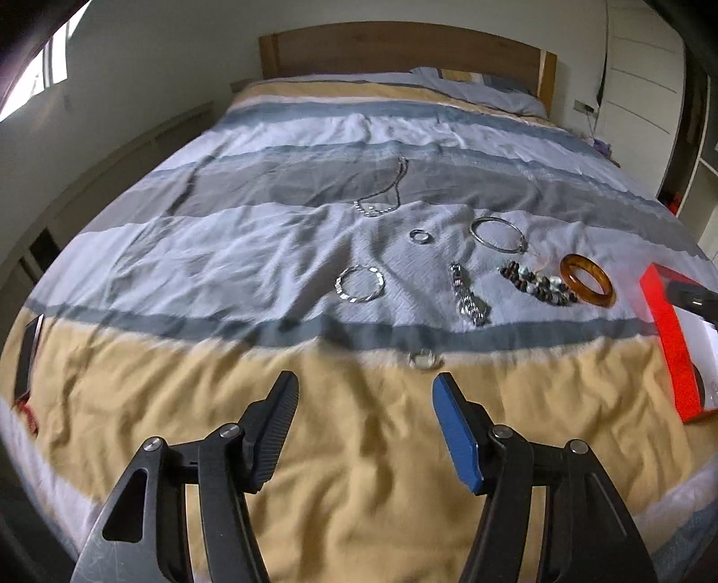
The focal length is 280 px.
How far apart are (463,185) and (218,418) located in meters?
0.403

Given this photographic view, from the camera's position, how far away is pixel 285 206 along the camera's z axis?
318mm

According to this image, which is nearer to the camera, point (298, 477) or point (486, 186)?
point (298, 477)

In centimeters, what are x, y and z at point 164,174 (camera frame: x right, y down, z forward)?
(-48.5, -31.9, 48.3)

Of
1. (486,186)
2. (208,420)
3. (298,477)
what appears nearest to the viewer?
(298,477)

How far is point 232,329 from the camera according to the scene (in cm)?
20.2

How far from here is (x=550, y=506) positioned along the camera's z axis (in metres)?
0.046

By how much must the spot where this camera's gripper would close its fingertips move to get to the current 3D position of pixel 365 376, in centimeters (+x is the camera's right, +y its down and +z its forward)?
(0.1, 1.1, 4.7)

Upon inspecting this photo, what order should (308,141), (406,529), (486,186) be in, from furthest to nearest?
1. (308,141)
2. (486,186)
3. (406,529)

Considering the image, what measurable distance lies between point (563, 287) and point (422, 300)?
0.148 metres

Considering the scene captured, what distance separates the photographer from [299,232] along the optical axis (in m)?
0.280

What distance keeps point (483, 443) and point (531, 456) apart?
0.050 feet

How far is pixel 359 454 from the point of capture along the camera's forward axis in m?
0.142

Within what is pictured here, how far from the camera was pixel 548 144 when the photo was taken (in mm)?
636

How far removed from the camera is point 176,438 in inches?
5.67

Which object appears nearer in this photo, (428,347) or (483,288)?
(428,347)

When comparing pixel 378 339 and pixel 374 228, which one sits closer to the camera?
pixel 378 339

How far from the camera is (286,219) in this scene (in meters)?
0.296

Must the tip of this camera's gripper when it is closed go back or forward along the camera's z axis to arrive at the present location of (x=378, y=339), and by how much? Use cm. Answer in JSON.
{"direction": "forward", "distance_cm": 6.7}

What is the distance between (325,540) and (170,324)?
0.701ft

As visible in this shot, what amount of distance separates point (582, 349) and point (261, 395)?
0.835 feet

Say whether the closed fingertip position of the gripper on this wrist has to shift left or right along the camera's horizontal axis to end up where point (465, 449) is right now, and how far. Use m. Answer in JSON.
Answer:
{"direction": "right", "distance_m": 0.030}

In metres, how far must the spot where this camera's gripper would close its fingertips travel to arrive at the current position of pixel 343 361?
0.054

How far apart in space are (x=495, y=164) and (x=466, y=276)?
35.3 cm

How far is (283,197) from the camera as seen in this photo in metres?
0.336

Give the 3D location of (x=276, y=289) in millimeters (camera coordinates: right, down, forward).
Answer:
(-76, -14, 227)

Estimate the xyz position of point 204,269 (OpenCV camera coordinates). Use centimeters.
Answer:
(-16.5, -3.8, 24.9)
